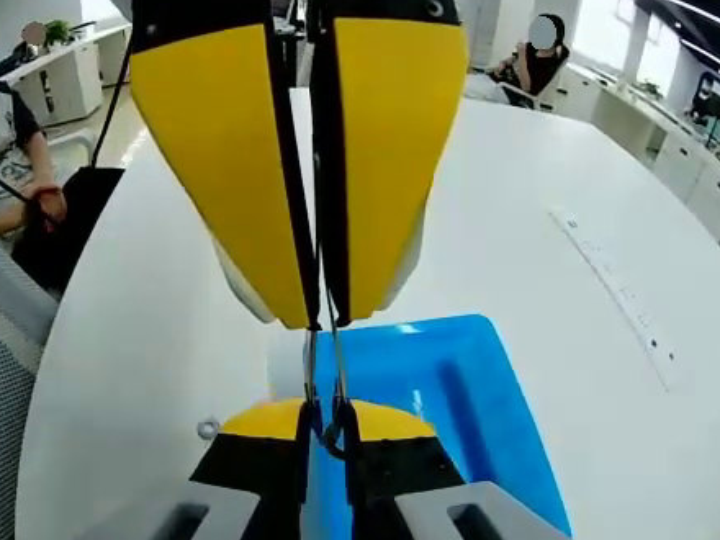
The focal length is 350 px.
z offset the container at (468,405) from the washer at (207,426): 29 mm
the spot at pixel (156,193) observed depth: 352 mm
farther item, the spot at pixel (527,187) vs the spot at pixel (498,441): The spot at pixel (527,187)
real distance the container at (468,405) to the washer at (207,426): 176 mm
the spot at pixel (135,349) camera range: 218 mm
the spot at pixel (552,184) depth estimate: 485 mm
